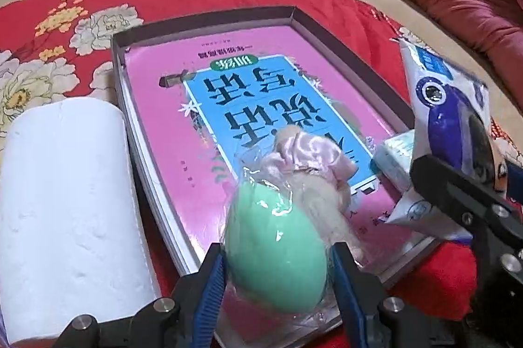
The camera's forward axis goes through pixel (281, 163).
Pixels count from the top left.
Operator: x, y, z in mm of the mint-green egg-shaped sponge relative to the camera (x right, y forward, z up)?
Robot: (-1, 96, -27)
